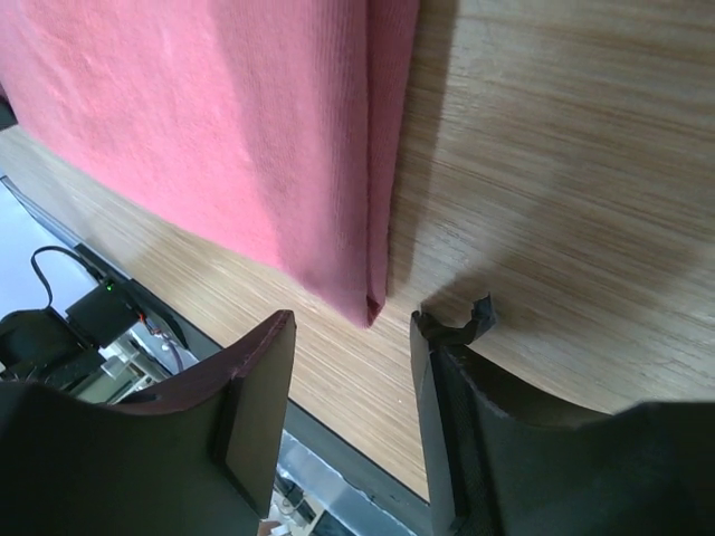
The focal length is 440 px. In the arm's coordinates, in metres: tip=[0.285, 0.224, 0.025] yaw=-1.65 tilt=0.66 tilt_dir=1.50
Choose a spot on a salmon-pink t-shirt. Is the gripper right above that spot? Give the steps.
Salmon-pink t-shirt: pixel (363, 303)
Where the gripper would land: (356, 314)
Gap right in the image ≈ 0.002 m
Gap up in the image ≈ 0.008 m
Image right, in the arm's axes = (cos(yaw), sin(yaw)) = (cos(-1.65), sin(-1.65)) = (-0.079, -0.997)
Image up, in the arm's axes = (-sin(yaw), cos(yaw)) = (0.997, -0.079)
Move = gap right * image right + gap up * image up = 0.002 * (-0.079, -0.997) + 0.008 * (0.997, -0.079) = (0.008, -0.003) m
Goal = tip + move = (0.285, 0.224) + (0.008, -0.003) = (0.293, 0.221) m
Distance to move = sqrt(0.008^2 + (-0.003)^2) = 0.009 m
Lined up (within 0.02 m)? 0.009 < 0.02, so yes
